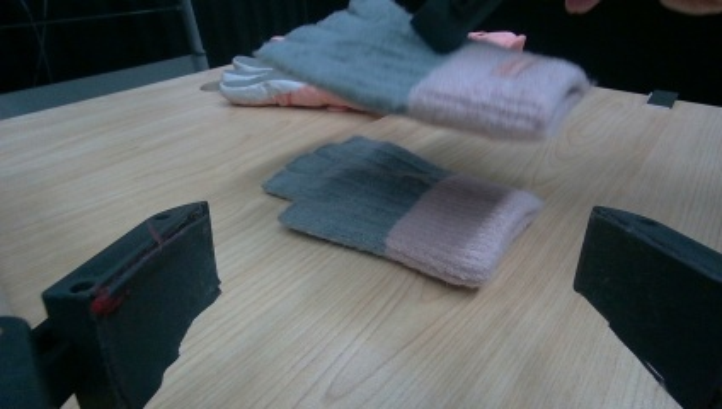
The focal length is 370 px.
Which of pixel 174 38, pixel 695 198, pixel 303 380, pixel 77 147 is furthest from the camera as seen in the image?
pixel 174 38

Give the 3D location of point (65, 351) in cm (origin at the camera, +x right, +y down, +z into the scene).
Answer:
(-4.5, 2.2, 5.5)

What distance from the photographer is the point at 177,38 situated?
1532mm

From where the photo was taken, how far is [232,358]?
0.145m

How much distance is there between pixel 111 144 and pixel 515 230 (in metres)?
0.336

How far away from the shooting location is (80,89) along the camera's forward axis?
134.3cm

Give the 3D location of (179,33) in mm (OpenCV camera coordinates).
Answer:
(-754, -714, 1526)

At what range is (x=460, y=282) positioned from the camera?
0.166 m

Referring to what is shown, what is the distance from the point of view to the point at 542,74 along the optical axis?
0.158 m

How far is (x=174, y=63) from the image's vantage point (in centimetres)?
155.1

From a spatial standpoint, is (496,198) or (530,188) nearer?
(496,198)

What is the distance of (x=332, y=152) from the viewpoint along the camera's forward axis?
27.2cm

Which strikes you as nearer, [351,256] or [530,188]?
[351,256]

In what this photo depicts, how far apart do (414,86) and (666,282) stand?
112 mm

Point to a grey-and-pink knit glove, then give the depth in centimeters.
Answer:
(426, 65), 16.6 centimeters

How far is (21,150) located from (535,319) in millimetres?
417

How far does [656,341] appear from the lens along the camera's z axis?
0.236 ft

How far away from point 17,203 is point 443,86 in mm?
287
